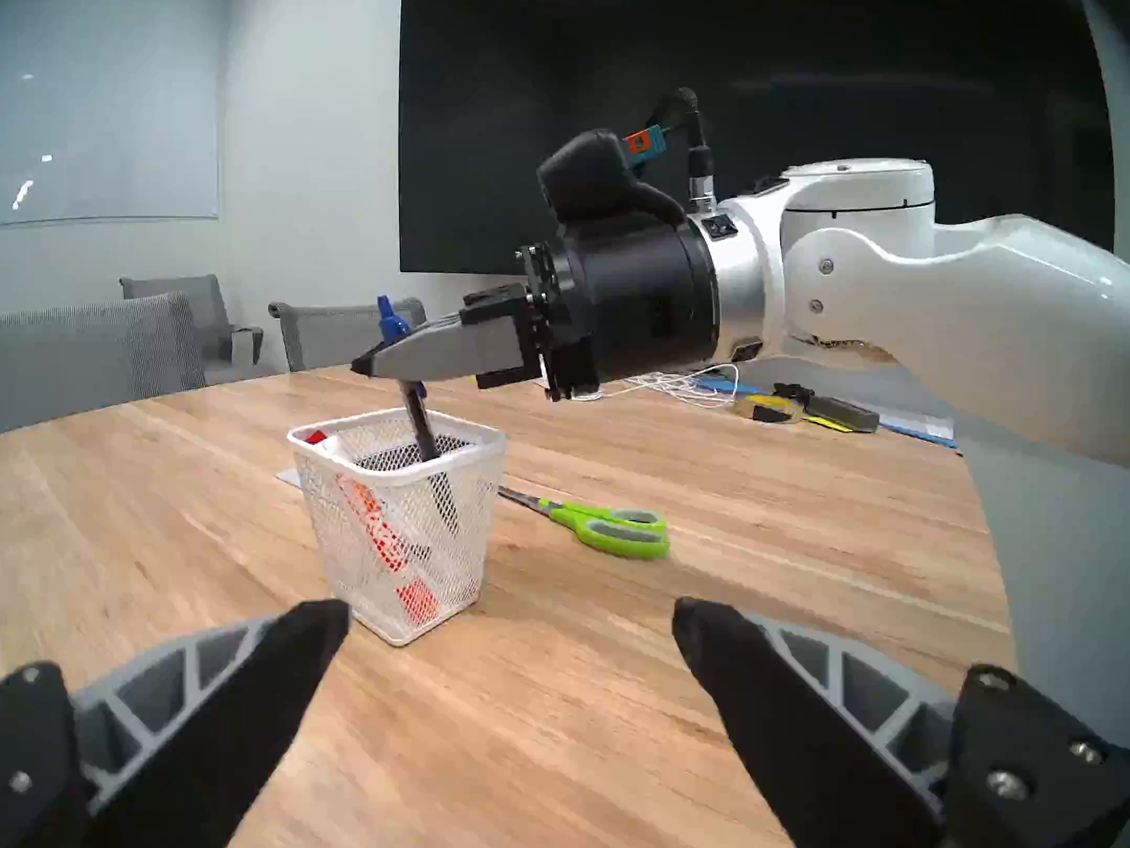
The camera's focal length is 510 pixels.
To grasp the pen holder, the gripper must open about 10.5 centimeters.
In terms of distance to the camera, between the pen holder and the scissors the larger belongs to the scissors.
